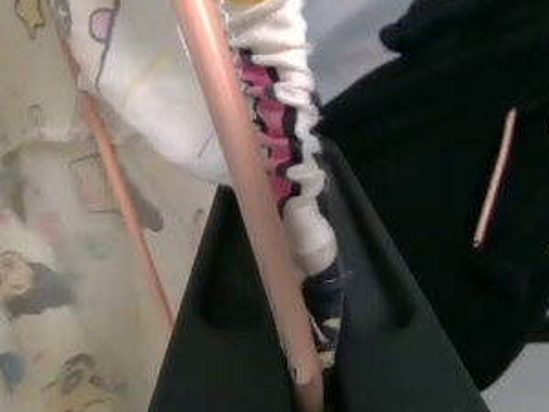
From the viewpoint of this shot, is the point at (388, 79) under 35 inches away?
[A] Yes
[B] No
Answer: A
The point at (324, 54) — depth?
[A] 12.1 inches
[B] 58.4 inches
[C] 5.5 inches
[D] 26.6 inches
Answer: B
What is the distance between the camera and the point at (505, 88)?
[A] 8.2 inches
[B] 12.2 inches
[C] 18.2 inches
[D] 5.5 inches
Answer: C
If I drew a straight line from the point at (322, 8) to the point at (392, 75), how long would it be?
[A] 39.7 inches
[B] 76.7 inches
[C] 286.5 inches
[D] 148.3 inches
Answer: A
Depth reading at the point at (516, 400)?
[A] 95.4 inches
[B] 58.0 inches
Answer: B
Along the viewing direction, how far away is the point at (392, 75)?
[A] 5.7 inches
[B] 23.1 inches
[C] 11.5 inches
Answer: B
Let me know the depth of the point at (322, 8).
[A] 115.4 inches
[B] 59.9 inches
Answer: B
